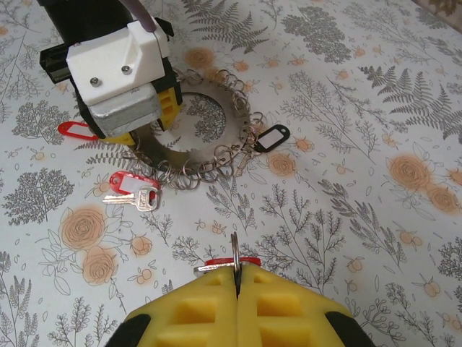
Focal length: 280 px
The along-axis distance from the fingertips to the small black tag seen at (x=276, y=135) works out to 23.6 centimetres.
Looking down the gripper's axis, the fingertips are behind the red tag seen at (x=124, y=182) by 18.0 centimetres.
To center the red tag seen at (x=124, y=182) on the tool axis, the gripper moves 10.7 centimetres left and 5.4 centimetres down.
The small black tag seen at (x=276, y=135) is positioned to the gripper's right.
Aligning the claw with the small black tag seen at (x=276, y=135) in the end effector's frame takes 5.0 centimetres right and 2.4 centimetres down.
